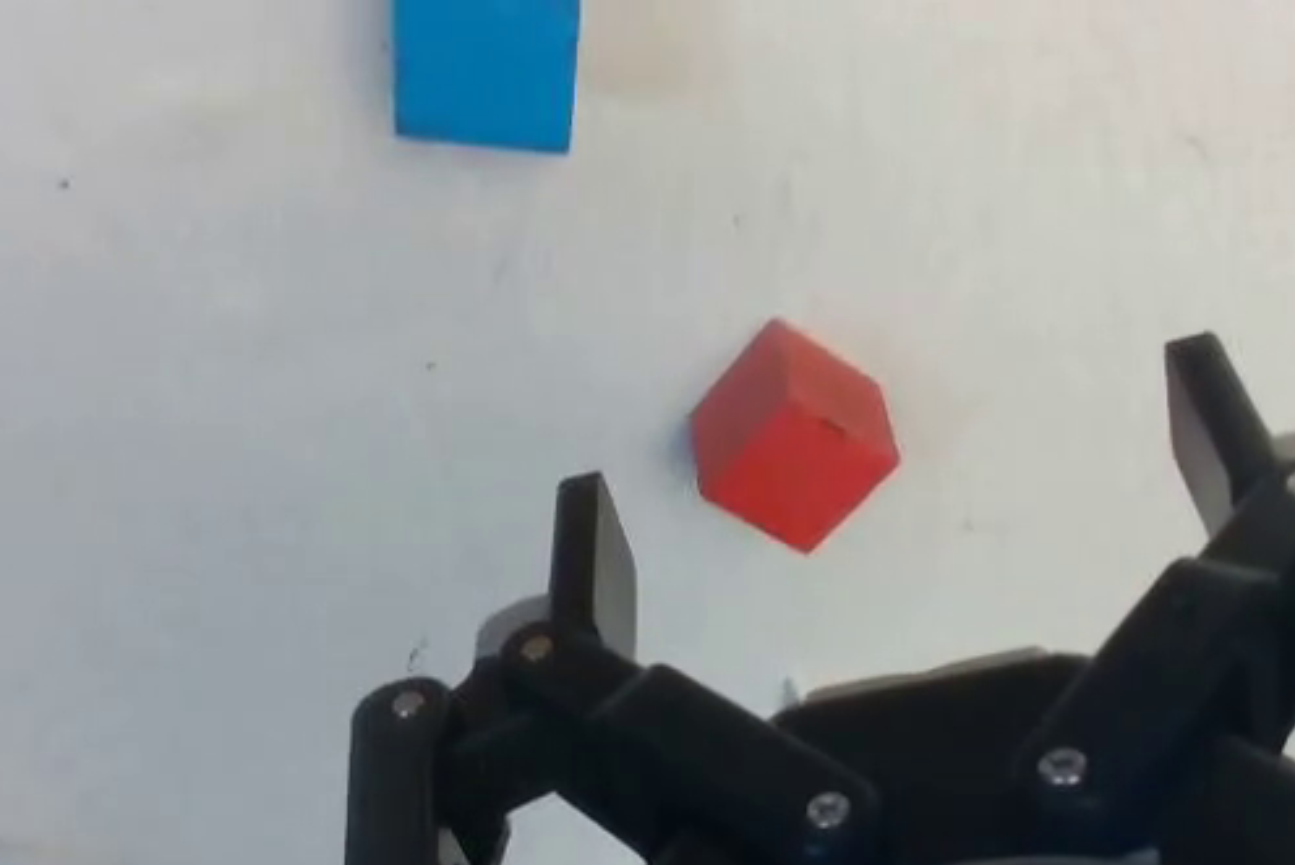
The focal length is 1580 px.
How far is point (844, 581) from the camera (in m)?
0.636
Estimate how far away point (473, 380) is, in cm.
56.2
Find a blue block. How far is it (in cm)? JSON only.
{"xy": [489, 64], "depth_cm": 43.5}
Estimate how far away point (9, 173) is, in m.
0.502
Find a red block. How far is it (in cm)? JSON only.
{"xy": [797, 471], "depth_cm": 53.6}
